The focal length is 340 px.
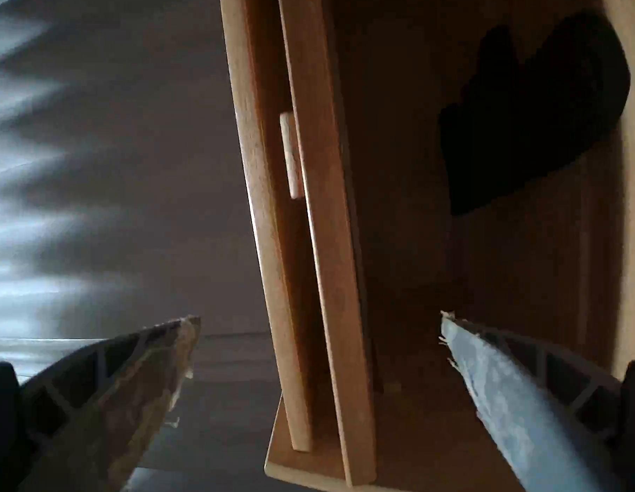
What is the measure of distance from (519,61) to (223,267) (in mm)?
944

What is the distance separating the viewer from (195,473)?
3.952 ft

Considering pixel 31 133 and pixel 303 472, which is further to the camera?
pixel 31 133

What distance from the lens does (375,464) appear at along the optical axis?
0.620 feet

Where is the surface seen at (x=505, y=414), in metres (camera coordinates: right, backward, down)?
(0.044, -0.075, 0.040)

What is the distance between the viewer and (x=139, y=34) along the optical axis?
0.915 m

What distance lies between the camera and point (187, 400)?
113.2 centimetres

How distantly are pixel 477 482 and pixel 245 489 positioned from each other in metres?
1.324

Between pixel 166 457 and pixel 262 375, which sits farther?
pixel 166 457

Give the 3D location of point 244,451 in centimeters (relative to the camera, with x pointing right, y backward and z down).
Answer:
(-25.6, -114.9, 71.4)

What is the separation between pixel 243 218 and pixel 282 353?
83.3cm

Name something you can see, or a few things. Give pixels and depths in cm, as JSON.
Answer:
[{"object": "black socks", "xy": [541, 111], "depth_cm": 20.4}]

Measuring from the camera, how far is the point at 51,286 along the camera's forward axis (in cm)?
114.8

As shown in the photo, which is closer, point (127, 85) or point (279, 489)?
point (127, 85)

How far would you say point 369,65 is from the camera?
0.419 metres

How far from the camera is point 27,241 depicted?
113.0cm

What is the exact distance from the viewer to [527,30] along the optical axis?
22.6 cm

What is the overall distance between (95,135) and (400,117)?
102.2 centimetres
